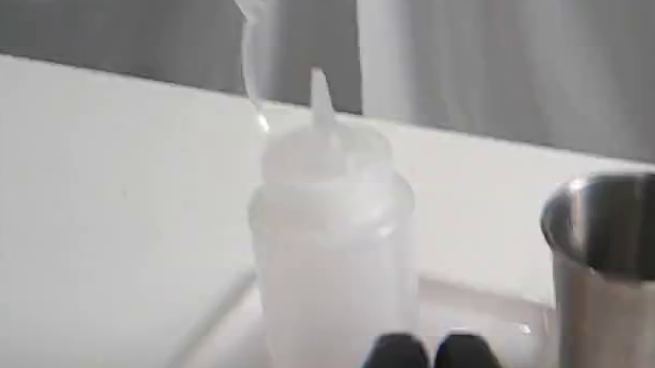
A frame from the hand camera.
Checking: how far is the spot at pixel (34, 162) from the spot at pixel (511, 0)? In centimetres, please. Looks like 50.0 centimetres.
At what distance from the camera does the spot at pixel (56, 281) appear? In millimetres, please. Its depth is about 606 millimetres.
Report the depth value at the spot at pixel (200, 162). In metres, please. It's roughly 0.728 metres from the lens.
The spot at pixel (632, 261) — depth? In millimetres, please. 451 millimetres, roughly.
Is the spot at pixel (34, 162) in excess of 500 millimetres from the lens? Yes
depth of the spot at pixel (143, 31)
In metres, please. 1.146 metres, roughly.
